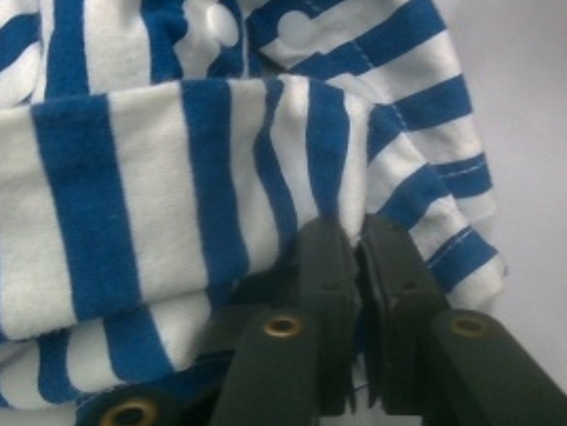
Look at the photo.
Of the spot at pixel (178,121) and the spot at pixel (555,106), the more distant from the viewpoint is the spot at pixel (555,106).
Of the spot at pixel (49,214) and the spot at pixel (532,207), the camera is closer to the spot at pixel (49,214).
Along the camera's viewing axis, the spot at pixel (197,357) is 0.08 m out.
Along the camera's viewing axis, the spot at pixel (216,155) is 0.08 m out.
